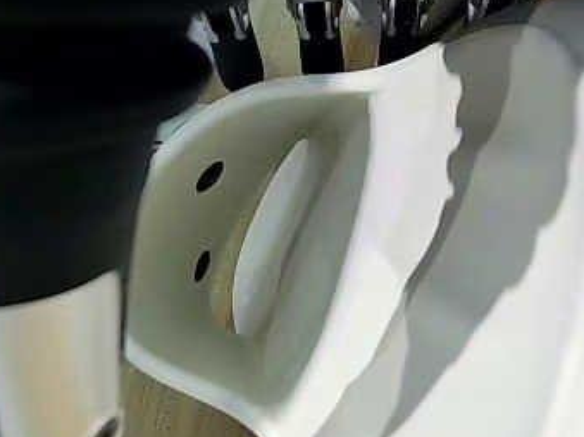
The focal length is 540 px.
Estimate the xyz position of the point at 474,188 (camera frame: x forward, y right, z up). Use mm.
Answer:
(111, 39, 6)

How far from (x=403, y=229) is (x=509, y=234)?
2.7cm

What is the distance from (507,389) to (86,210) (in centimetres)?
7.8

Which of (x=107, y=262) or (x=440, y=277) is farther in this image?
(x=440, y=277)

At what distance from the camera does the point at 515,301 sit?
0.331ft

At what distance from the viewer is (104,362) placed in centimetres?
7.9

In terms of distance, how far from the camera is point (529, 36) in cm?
10.6

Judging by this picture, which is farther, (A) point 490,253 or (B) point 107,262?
(A) point 490,253

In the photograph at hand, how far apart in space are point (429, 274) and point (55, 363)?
7.3 cm

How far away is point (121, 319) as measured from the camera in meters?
0.080

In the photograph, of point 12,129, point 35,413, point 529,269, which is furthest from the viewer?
point 529,269

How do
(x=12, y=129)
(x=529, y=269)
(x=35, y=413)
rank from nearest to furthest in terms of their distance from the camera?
(x=12, y=129), (x=35, y=413), (x=529, y=269)

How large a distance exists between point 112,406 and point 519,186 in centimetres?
8.1

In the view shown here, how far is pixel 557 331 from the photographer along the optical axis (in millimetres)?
94

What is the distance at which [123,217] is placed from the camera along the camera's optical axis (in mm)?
69

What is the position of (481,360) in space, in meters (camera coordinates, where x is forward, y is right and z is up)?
(0.104, 0.037, -0.028)

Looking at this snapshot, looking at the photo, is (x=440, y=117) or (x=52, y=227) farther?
(x=440, y=117)

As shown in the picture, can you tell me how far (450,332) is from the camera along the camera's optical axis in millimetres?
110

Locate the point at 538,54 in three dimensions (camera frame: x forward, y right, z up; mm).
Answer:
(104, 50, 34)

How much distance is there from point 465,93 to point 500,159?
18 mm

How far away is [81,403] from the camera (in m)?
0.079

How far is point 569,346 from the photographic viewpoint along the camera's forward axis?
9.2 centimetres

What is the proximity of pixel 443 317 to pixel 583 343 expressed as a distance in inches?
1.13
